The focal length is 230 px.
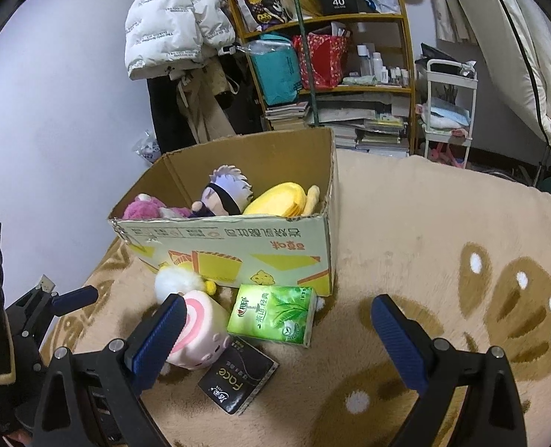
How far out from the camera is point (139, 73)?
22.96 inches

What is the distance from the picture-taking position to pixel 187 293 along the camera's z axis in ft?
0.665

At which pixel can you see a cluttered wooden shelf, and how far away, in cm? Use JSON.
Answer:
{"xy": [339, 51], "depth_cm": 72.0}

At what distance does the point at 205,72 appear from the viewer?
88.6 cm

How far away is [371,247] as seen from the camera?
248 millimetres

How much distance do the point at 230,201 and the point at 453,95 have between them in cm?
106.5

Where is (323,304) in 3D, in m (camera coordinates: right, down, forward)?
(0.047, 0.080, 0.213)

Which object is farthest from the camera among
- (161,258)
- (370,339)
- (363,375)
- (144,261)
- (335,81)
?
(335,81)

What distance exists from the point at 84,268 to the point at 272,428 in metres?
1.238

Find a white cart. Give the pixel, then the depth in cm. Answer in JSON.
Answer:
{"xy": [451, 107], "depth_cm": 63.9}

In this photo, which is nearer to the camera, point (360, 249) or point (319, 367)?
point (319, 367)

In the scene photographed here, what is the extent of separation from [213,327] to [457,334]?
0.754ft

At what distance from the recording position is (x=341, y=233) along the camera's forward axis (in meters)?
0.274

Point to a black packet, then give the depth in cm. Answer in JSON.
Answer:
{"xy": [239, 379], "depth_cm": 16.1}

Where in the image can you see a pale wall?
(64, 107)

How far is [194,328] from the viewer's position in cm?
17.4

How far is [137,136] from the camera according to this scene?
102.9cm

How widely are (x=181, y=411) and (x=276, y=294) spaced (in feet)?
0.539

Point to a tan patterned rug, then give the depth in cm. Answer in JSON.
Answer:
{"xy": [410, 245], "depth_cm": 23.4}

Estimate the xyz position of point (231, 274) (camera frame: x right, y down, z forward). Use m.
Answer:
(-0.044, 0.050, 0.222)

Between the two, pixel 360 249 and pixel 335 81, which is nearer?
pixel 360 249

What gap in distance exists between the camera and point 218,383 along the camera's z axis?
161mm
